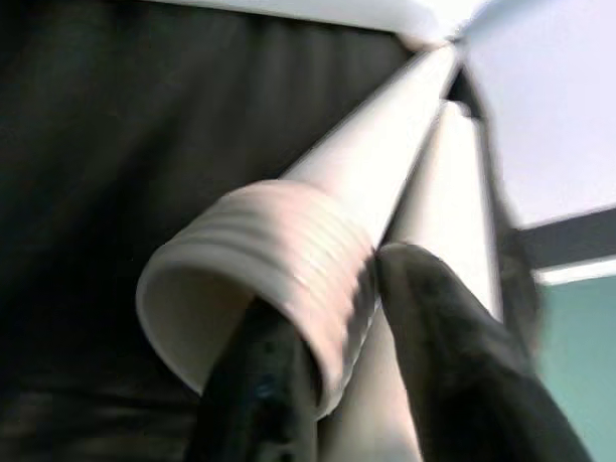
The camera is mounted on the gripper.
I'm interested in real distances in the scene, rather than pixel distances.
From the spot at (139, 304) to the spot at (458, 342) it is 0.057m.
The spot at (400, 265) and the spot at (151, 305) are 0.049m apart.
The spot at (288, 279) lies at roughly 0.068m from the camera.
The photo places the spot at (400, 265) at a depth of 0.082m.
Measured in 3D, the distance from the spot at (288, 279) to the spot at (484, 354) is 0.032m.
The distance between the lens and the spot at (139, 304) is 0.077m.
